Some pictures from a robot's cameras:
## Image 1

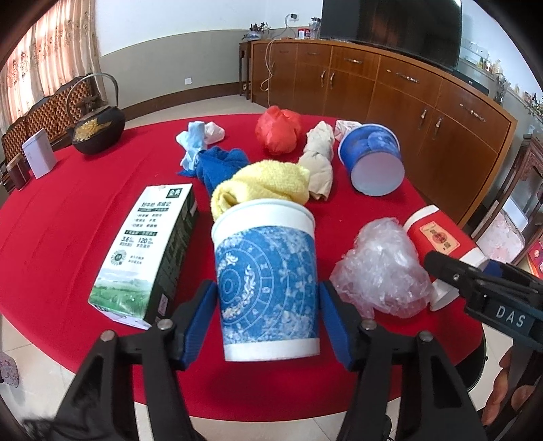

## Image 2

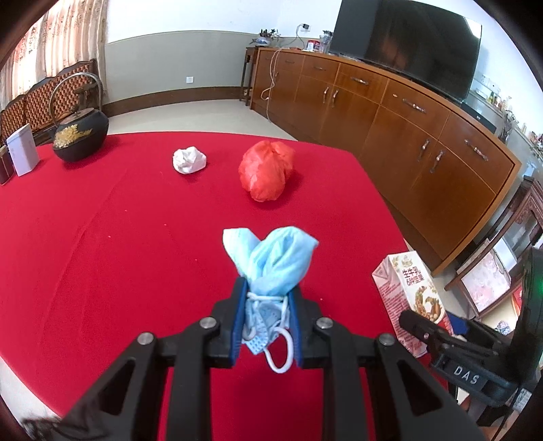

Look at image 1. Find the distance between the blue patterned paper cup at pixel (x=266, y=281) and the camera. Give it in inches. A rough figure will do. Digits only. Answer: 4
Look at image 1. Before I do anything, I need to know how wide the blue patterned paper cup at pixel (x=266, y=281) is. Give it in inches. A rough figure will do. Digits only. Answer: 2
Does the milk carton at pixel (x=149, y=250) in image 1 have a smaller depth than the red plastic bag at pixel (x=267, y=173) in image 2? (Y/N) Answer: Y
